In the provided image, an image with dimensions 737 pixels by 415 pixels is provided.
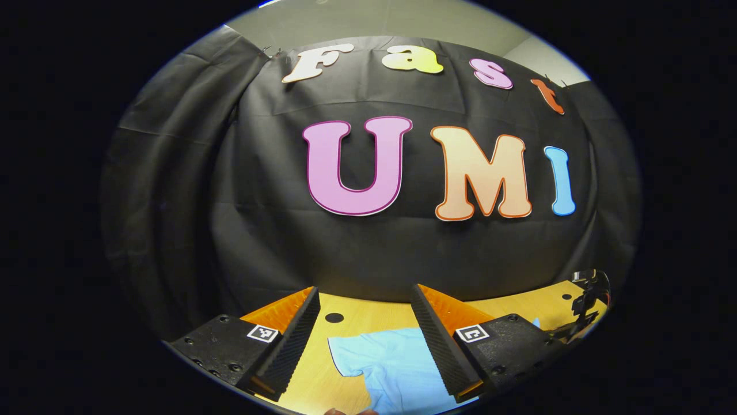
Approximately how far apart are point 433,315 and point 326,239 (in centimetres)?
44.3

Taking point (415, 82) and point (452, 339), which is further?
point (415, 82)

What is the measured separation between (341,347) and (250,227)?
1.652 feet

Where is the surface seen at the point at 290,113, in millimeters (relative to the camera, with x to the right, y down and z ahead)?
(-272, -384, 523)

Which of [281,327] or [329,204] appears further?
[329,204]

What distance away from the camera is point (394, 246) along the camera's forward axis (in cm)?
47.4

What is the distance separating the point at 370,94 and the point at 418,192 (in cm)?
38.6

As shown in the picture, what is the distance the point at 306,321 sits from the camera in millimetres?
97

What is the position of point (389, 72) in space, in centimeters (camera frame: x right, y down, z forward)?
(7.8, -56.2, 48.4)

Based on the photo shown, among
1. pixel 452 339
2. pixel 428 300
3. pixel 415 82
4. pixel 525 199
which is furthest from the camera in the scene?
pixel 415 82

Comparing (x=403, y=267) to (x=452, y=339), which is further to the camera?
(x=403, y=267)

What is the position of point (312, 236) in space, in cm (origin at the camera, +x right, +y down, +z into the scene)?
(-15.9, 8.6, 51.0)

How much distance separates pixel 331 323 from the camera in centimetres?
39.8

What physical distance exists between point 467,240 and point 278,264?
1.931 ft

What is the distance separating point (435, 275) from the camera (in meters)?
0.463

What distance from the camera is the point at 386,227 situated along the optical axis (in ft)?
1.545

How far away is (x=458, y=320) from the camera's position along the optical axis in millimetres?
79

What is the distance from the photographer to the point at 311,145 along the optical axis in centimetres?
49.1

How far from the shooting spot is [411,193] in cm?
45.3

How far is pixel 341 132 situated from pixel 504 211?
0.522m

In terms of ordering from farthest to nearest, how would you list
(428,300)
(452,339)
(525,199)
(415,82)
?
(415,82) > (525,199) > (428,300) > (452,339)

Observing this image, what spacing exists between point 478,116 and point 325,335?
0.817m

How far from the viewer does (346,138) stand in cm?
47.8
